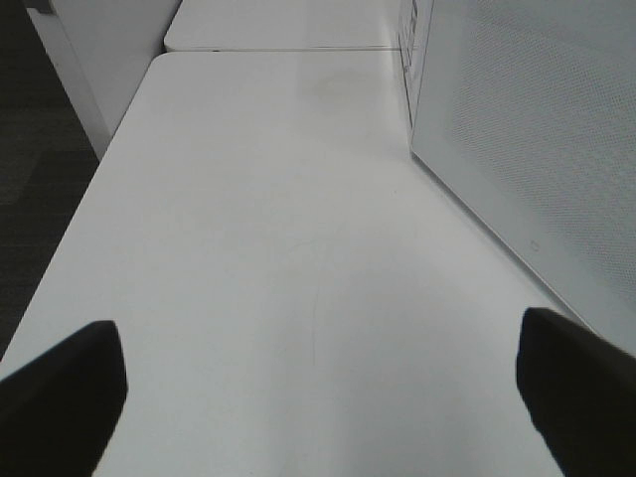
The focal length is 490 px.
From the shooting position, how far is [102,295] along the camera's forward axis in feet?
1.406

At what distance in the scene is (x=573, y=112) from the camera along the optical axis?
32.9 centimetres

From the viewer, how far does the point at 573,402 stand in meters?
0.098

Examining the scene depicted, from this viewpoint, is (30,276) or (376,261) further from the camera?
(30,276)

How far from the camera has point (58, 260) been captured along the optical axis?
45.8 cm

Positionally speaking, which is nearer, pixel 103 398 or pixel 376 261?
pixel 103 398

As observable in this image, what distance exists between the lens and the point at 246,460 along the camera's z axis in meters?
0.333

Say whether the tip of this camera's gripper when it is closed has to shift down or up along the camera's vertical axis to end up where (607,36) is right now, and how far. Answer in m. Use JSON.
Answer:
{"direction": "up", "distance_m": 0.137}

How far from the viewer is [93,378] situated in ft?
0.345

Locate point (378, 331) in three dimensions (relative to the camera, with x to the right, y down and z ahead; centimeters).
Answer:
(5.0, 9.3, 39.9)

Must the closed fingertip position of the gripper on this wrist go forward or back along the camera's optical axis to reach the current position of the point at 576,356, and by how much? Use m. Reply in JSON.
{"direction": "back", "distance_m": 0.024}

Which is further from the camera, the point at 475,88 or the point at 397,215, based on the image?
the point at 397,215

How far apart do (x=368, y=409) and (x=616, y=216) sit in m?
0.214

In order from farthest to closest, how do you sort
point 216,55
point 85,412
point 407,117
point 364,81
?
1. point 216,55
2. point 364,81
3. point 407,117
4. point 85,412

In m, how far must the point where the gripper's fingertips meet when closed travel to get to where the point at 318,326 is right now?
0.288

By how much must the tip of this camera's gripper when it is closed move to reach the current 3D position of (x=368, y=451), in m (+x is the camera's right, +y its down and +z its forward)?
(0.035, 0.128, 0.215)

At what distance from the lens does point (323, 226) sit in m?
0.479

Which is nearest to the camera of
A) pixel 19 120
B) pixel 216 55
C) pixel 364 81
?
pixel 364 81

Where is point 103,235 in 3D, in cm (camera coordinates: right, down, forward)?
(-20.5, 1.8, 47.6)

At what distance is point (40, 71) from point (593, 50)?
2.255 metres

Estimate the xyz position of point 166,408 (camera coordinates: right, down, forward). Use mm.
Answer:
(-109, 140, 359)

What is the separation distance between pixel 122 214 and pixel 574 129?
0.407 meters

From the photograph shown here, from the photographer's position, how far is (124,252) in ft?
1.514

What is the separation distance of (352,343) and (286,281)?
82 millimetres

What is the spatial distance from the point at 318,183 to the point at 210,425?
0.262 m

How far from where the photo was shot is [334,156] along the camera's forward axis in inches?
21.65

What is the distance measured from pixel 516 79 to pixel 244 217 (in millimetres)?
271
